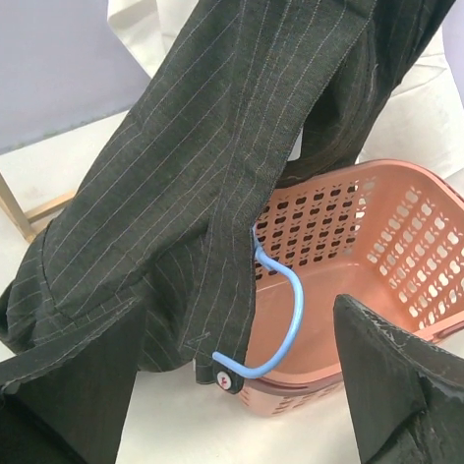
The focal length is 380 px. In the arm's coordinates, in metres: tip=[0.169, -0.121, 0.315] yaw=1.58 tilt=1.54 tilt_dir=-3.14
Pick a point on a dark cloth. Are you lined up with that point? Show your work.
Dark cloth: pixel (153, 230)
Going straight down, the gripper lands at: (223, 462)
Error right in the picture ≈ -0.055 m
Error up in the picture ≈ 0.088 m
Picture right, in the arm's axes = (cos(yaw), sin(yaw)) = (cos(1.58), sin(1.58)) = (-0.009, 1.000)
Picture up, in the arm's axes = (-sin(yaw), cos(yaw)) = (-1.000, -0.009)
Move = error right × picture right + error up × picture up = -0.055 × (-0.009, 1.000) + 0.088 × (-1.000, -0.009) = (-0.088, -0.056) m
New position = tip + move = (0.169, -0.121) + (-0.088, -0.056) = (0.081, -0.177) m
Distance to move = √((-0.088)² + (-0.056)²) = 0.104 m
Lined up (within 0.02 m)? 0.104 ≥ 0.02, so no
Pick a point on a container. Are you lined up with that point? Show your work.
Container: pixel (378, 231)
Going straight down, the gripper lands at: (223, 462)
Error right in the picture ≈ 0.184 m
Error up in the picture ≈ 0.250 m
Picture right, in the arm's axes = (cos(yaw), sin(yaw)) = (cos(1.58), sin(1.58)) = (-0.009, 1.000)
Picture up, in the arm's axes = (-sin(yaw), cos(yaw)) = (-1.000, -0.009)
Move = error right × picture right + error up × picture up = 0.184 × (-0.009, 1.000) + 0.250 × (-1.000, -0.009) = (-0.252, 0.182) m
New position = tip + move = (0.169, -0.121) + (-0.252, 0.182) = (-0.083, 0.061) m
Distance to move = √((-0.252)² + 0.182²) = 0.311 m
Lined up (within 0.02 m)? 0.311 ≥ 0.02, so no
